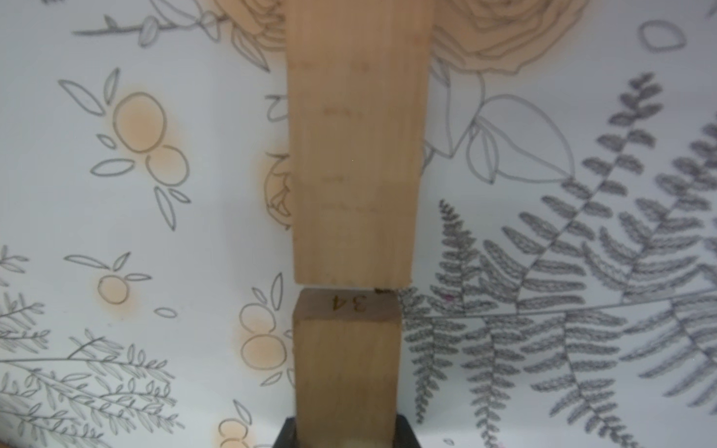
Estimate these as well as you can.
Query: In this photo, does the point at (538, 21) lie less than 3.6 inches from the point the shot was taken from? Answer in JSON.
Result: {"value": true}
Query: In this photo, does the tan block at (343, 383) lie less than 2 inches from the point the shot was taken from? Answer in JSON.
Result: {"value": false}
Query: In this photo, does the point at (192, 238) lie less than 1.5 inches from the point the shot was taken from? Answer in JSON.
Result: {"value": false}
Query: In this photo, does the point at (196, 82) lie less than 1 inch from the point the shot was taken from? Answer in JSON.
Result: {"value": false}
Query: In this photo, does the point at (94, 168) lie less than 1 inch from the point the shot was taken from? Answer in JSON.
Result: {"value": false}
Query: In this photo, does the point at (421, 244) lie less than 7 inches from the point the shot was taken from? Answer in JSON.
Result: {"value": true}
